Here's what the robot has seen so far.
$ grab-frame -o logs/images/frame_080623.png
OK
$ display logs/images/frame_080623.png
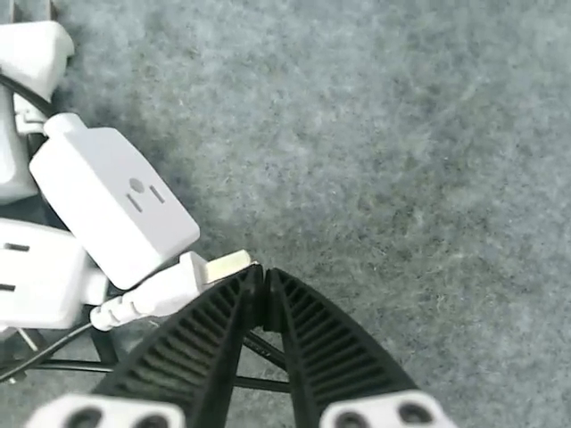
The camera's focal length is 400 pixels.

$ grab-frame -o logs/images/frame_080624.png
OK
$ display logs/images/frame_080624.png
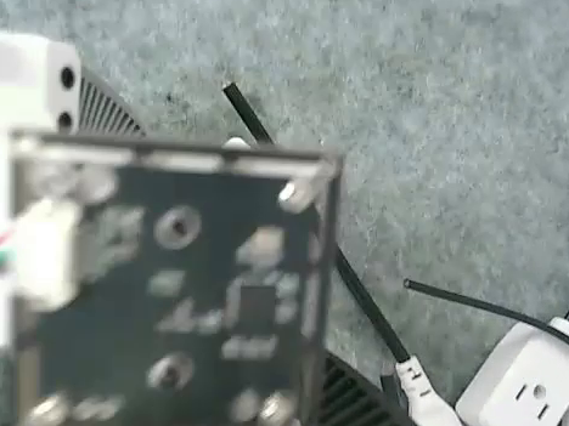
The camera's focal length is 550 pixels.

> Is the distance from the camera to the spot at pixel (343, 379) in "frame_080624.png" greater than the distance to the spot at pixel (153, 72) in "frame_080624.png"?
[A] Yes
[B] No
[B] No
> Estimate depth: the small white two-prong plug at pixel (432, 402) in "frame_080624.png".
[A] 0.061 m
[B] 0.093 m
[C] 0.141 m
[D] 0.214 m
[D] 0.214 m
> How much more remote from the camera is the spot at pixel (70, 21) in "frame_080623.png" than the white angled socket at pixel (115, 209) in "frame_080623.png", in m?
0.029 m.
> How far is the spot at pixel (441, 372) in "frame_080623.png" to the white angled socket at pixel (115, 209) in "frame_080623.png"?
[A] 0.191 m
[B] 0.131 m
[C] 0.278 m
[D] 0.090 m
[B] 0.131 m
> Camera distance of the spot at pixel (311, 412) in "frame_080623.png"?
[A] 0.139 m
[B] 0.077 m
[B] 0.077 m
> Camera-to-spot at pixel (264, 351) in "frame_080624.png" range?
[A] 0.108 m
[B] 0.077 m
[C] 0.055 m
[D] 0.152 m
[B] 0.077 m
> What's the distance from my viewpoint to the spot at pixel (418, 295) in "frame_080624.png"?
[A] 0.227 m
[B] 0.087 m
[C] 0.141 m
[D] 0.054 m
[A] 0.227 m
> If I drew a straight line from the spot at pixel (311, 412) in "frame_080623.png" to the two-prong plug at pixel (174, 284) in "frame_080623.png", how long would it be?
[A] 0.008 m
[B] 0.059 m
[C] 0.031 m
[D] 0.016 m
[B] 0.059 m
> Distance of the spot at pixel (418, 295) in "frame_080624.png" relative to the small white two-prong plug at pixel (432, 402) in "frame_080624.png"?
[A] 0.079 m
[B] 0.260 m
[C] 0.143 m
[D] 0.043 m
[D] 0.043 m
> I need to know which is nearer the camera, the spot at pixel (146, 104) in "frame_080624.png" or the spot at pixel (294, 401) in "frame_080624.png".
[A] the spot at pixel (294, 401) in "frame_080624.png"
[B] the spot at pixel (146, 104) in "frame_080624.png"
[A] the spot at pixel (294, 401) in "frame_080624.png"
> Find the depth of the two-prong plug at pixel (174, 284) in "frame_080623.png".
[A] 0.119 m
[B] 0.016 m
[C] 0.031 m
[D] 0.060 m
[A] 0.119 m
